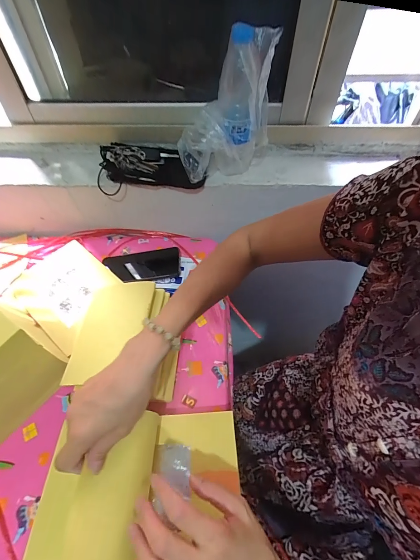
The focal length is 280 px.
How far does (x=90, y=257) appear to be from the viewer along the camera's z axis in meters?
0.603

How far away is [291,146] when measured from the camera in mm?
586

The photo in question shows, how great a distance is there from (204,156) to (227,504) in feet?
1.661

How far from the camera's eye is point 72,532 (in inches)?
10.12

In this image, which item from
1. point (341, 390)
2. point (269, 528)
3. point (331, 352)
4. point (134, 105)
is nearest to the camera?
point (341, 390)

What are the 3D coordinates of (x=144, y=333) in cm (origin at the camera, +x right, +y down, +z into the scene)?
(-7.1, 5.8, 30.6)

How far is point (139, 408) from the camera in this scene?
28.2cm

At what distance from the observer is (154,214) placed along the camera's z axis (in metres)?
0.623

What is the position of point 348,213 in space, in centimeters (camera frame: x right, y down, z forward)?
(13.7, -6.6, 27.6)

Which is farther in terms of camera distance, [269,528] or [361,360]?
[269,528]

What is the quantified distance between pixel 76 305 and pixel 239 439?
1.351 feet

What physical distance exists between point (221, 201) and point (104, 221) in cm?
27.4

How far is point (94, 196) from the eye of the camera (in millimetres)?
586

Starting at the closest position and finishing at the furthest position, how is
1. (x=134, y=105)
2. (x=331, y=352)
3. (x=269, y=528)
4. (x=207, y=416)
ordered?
1. (x=331, y=352)
2. (x=207, y=416)
3. (x=269, y=528)
4. (x=134, y=105)

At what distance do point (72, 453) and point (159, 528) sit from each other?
0.346ft

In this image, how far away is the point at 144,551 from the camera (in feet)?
0.795

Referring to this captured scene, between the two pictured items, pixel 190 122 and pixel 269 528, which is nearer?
pixel 269 528

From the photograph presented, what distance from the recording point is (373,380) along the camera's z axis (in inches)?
9.76

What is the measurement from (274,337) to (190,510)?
2.798 ft

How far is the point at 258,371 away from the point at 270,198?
36.9 cm

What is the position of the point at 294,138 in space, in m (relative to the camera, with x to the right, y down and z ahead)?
(0.172, -0.289, 0.571)

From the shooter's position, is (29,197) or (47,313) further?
(29,197)

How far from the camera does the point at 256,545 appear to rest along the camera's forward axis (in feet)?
0.857
